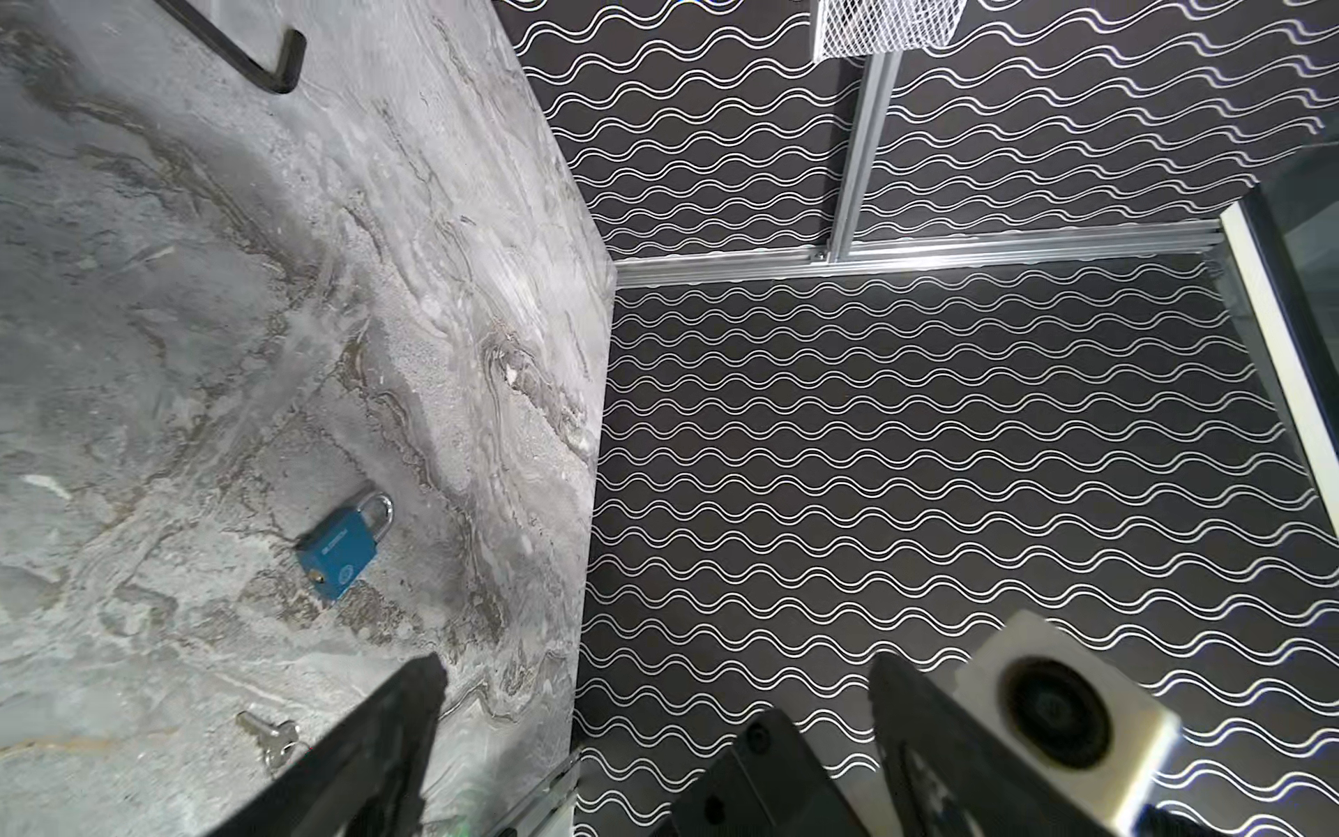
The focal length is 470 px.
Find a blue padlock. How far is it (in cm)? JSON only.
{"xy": [344, 539], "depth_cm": 27.6}
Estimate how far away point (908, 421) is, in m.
0.707
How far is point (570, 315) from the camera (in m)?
0.647
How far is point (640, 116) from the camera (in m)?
0.619
